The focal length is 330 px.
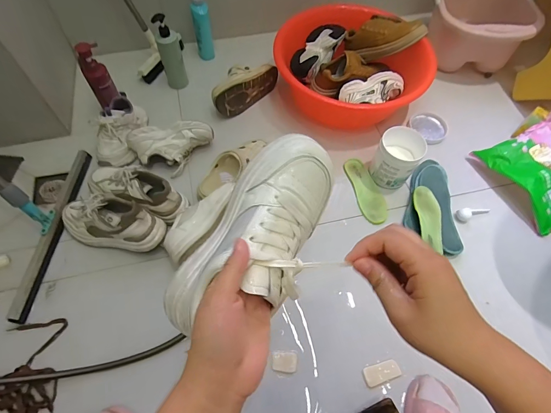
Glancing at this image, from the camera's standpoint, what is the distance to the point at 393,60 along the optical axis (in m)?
1.10

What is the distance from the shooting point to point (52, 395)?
2.157 ft

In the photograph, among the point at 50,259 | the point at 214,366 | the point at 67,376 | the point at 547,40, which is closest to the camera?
the point at 214,366

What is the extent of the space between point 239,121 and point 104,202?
49.2 centimetres

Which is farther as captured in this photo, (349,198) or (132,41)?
(132,41)

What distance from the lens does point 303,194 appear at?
328mm

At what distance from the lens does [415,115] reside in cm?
112.0

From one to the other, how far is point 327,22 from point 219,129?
1.733ft

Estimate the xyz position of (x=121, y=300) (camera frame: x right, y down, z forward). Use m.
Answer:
(-0.366, 0.224, 0.774)

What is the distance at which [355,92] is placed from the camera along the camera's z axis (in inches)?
40.30

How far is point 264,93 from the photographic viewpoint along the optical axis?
109.5cm

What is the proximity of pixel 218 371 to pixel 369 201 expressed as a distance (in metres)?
0.74

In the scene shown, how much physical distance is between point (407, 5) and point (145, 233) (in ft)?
5.12

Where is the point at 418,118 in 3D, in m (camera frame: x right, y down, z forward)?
(0.481, -0.295, 1.091)

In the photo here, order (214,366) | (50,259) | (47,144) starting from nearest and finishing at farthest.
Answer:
1. (214,366)
2. (50,259)
3. (47,144)

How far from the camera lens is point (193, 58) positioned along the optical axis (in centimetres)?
119.6

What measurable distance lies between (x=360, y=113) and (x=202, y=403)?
0.90 m

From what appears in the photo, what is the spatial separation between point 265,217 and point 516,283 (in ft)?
2.84

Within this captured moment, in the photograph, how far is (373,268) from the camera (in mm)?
265

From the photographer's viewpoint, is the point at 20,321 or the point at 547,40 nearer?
the point at 20,321

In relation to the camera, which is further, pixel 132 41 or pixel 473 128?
pixel 132 41

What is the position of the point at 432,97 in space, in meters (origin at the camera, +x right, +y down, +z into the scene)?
(0.545, -0.376, 1.124)

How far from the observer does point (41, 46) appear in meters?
0.93
